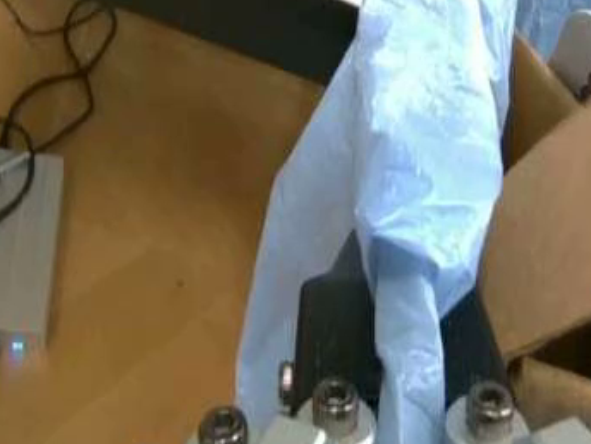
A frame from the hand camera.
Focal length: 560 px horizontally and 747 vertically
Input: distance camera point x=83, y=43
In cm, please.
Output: It's 114.9cm away.
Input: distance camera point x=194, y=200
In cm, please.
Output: It's 106.7cm away.
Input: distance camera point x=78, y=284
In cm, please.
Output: It's 92.6cm away.
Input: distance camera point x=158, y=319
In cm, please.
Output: It's 94.1cm away.
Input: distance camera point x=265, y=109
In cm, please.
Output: It's 122.4cm away.
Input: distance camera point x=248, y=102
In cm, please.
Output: It's 121.6cm away.
